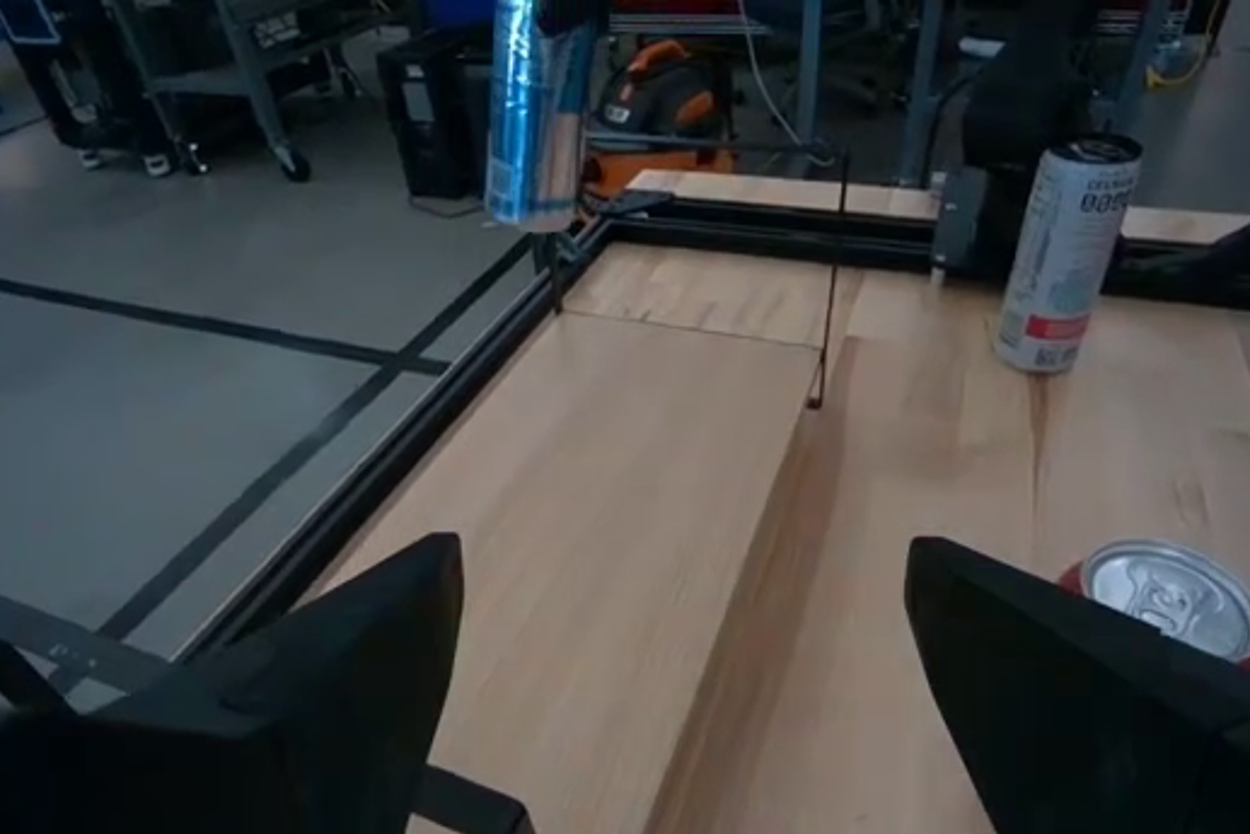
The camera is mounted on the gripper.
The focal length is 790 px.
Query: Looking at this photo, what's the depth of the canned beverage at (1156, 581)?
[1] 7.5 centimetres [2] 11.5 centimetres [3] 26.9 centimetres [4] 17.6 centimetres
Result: 3
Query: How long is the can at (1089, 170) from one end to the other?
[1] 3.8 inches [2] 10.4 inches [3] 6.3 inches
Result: 3
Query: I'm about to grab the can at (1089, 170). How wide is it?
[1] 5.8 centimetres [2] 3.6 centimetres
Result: 1
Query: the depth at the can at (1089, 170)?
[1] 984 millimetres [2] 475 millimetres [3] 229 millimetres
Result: 2
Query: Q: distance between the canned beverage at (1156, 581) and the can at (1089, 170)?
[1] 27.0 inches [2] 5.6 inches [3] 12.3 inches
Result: 3
